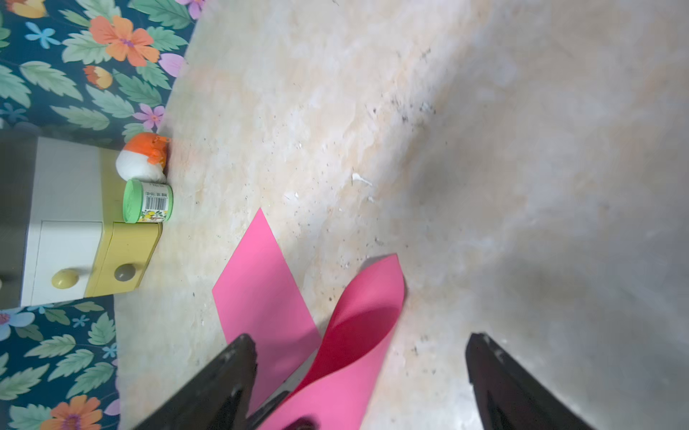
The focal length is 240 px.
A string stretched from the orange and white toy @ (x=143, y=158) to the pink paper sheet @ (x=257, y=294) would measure 34.6 cm.
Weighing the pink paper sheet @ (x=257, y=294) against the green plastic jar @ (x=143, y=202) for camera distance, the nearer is the pink paper sheet.
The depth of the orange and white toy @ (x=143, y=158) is 41.1 cm.
